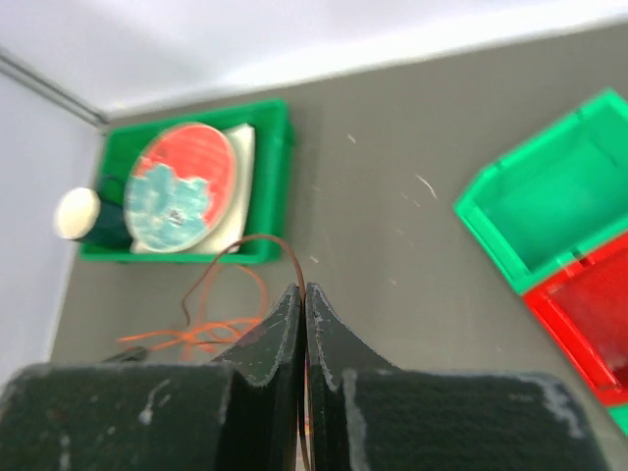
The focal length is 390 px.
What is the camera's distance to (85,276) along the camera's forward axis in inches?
28.21

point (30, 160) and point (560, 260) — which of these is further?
point (30, 160)

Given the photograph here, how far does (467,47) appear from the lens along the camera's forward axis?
53.6cm

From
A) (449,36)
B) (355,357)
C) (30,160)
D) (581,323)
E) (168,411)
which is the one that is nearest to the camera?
(168,411)

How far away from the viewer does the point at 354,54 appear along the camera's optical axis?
23.60 inches

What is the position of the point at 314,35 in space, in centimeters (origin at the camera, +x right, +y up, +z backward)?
(0.1, 30.9, -58.2)

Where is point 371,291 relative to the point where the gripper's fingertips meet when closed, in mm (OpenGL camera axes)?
(78, -48, -347)

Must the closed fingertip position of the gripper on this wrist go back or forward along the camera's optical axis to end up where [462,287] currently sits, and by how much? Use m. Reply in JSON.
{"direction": "forward", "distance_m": 0.305}

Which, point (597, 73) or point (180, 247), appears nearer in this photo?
point (597, 73)

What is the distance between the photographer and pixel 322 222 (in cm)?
55.1

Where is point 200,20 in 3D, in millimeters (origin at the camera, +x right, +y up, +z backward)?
(-171, 331, -576)

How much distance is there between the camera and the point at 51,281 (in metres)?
0.780

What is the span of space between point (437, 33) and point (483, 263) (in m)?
0.339

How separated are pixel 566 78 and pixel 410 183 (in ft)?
0.746

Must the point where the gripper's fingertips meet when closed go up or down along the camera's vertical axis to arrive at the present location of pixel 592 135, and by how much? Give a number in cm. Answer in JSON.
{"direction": "up", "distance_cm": 13.4}

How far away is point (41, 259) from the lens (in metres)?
0.763

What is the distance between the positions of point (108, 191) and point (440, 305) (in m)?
0.550

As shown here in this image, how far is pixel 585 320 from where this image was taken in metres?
0.395

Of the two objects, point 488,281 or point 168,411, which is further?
point 488,281

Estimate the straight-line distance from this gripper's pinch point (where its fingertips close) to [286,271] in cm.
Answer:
40.6

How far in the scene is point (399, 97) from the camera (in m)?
0.556

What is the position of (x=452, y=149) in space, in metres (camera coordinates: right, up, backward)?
(0.183, 0.117, -0.503)

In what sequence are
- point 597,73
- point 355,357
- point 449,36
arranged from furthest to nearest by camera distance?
point 449,36
point 597,73
point 355,357

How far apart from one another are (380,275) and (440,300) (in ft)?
0.263

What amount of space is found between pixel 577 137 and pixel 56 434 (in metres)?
0.505

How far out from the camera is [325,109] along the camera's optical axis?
60.3cm

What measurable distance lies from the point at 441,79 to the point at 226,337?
1.574ft
